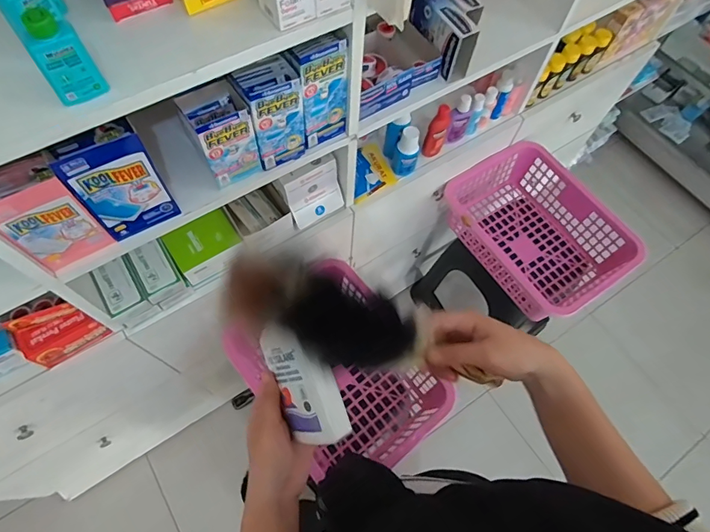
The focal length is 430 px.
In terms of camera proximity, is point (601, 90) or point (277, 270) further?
point (601, 90)

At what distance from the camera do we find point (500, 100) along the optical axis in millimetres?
967

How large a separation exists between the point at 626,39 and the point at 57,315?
4.598 feet

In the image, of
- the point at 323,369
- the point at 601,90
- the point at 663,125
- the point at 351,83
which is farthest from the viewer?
the point at 663,125

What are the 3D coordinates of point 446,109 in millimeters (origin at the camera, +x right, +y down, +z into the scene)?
(184, -316, 875)

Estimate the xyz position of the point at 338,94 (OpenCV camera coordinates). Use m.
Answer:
(-0.024, -0.251, 0.637)

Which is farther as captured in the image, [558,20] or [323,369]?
[558,20]

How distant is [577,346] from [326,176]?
1260 millimetres

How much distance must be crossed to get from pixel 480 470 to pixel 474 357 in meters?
1.05

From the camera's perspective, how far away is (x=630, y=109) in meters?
1.74

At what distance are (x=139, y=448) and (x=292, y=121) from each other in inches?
41.54

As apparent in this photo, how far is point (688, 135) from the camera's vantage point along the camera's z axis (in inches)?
67.39

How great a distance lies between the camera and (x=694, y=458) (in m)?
1.83

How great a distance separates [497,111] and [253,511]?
0.93 m

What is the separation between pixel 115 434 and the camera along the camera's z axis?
111.6 cm

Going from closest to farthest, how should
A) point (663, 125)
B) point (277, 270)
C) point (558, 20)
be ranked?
1. point (277, 270)
2. point (558, 20)
3. point (663, 125)

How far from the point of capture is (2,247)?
50.4 cm

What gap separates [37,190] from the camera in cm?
49.5

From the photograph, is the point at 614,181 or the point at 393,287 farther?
the point at 614,181

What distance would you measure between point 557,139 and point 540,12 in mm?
905

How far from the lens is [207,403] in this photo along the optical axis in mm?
1326

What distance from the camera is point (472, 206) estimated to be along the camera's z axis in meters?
1.17

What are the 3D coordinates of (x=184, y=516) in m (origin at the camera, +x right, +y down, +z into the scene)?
(-0.521, 0.765, 1.325)
